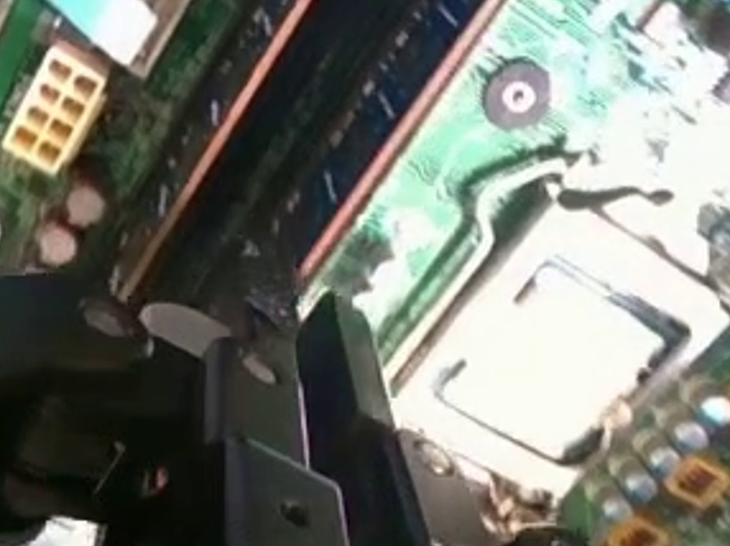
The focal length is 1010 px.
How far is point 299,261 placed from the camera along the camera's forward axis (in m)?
0.162

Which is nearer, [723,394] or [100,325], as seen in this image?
[100,325]

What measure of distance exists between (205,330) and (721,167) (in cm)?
10.8

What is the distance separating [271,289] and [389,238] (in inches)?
1.63

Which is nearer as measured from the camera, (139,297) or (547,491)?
(139,297)

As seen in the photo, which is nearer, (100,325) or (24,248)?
(100,325)

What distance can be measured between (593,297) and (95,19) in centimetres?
10.4

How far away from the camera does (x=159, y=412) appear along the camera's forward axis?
112 millimetres

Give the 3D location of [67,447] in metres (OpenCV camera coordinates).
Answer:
(-0.031, 0.018, 0.103)

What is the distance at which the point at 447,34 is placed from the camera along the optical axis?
0.149 metres

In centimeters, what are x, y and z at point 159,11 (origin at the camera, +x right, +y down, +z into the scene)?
(-3.2, -4.0, 15.8)

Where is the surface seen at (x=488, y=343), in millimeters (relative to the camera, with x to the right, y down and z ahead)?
(23, 14, 198)

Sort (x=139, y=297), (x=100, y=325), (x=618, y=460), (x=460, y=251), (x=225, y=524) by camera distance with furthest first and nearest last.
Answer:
1. (x=618, y=460)
2. (x=460, y=251)
3. (x=139, y=297)
4. (x=100, y=325)
5. (x=225, y=524)

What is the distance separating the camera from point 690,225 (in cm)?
19.6

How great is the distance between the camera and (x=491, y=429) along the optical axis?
0.207 meters

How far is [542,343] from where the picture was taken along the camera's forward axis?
0.199 meters

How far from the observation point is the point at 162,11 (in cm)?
15.8

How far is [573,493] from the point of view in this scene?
21.7cm

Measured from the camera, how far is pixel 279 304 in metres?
0.146

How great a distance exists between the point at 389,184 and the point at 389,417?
0.062 metres

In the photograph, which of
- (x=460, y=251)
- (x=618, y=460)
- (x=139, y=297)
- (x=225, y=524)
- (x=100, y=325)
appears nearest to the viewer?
(x=225, y=524)

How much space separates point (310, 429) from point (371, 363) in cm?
1.6

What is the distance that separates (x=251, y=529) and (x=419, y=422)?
120 millimetres
